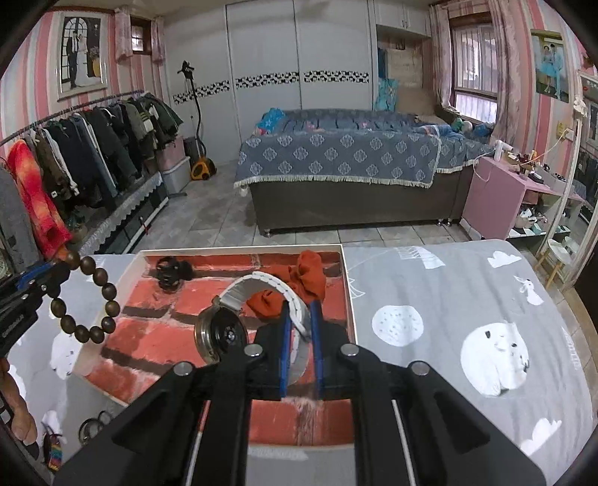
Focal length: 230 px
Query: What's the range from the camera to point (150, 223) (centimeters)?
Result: 198.7 centimeters
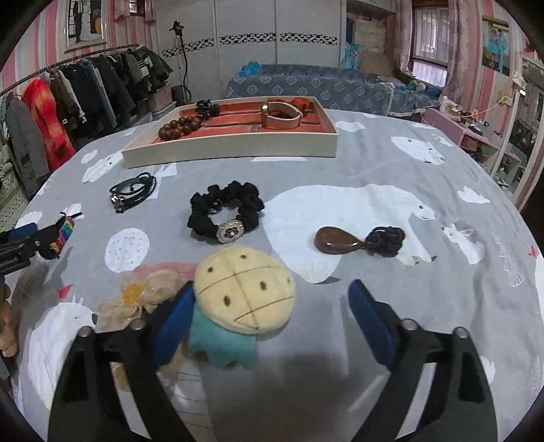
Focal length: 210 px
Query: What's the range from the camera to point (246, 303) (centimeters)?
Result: 9.6 centimeters
